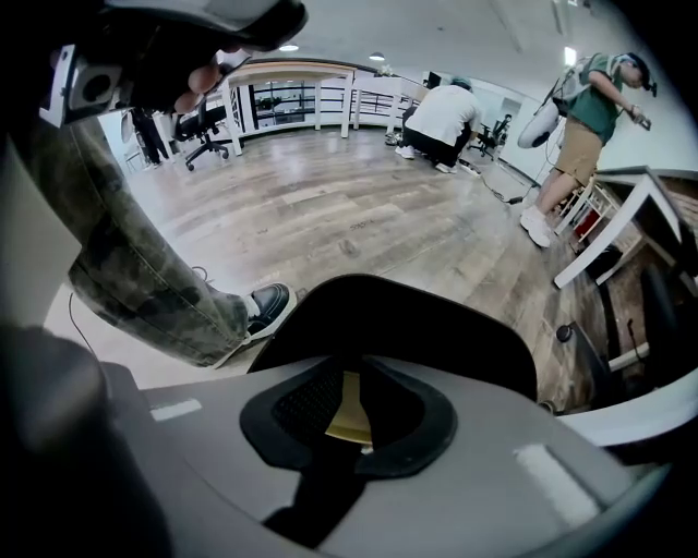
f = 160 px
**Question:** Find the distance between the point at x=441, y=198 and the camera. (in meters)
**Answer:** 0.816 m.

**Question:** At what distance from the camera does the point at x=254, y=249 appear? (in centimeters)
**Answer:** 49.6 cm.

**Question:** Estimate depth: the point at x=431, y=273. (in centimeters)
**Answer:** 49.2 cm.

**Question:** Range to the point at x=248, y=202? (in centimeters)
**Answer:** 65.7 cm.

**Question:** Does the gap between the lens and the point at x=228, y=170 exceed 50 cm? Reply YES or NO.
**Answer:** YES.

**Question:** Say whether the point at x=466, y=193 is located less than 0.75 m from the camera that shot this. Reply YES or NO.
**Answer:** NO.

